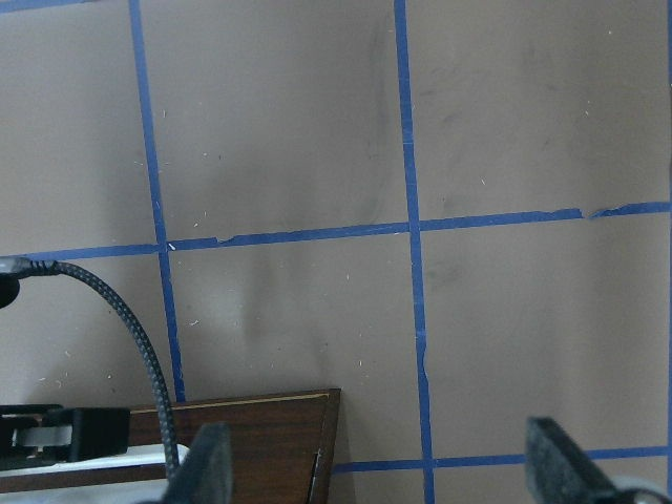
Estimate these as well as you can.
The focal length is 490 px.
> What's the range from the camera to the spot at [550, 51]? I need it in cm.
approx. 43.1 cm
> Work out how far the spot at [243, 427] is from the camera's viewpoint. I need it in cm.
approx. 43.0 cm
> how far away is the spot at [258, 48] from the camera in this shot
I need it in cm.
approx. 44.4 cm
